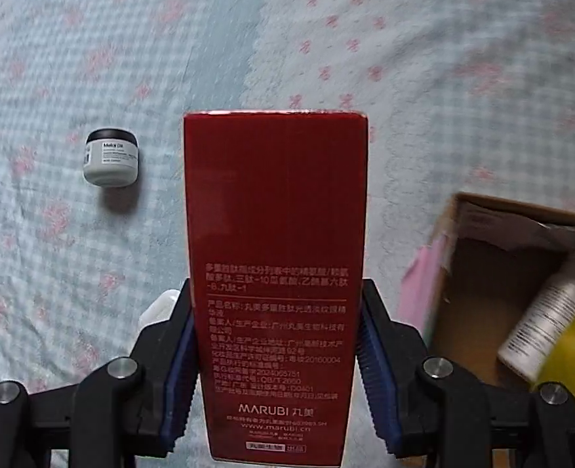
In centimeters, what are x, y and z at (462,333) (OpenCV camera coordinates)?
(14.1, 8.3, 29.8)

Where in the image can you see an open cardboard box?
(538,226)

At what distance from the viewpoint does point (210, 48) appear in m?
0.387

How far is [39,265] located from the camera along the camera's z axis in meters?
0.394

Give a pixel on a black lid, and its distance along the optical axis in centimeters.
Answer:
(111, 134), 34.8 centimeters

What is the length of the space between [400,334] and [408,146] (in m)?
0.276

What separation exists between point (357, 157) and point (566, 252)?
0.289 m

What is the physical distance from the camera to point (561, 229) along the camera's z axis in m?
0.220

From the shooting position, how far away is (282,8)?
1.236 feet

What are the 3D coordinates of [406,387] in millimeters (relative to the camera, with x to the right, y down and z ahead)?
(23, 31, 73)

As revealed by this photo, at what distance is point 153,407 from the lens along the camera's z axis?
0.069 metres

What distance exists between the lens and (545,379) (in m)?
0.230

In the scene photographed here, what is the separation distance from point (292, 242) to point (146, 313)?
1.001 ft

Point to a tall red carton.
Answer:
[276,265]

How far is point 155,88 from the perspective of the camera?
1.295ft

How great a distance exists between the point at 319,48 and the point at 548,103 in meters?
0.232

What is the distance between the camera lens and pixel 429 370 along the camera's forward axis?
0.244ft

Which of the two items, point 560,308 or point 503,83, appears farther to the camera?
point 503,83

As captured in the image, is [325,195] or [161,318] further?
[161,318]

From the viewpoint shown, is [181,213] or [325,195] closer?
[325,195]

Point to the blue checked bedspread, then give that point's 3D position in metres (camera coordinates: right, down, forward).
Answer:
[341,36], at (0.054, -0.192, 0.358)
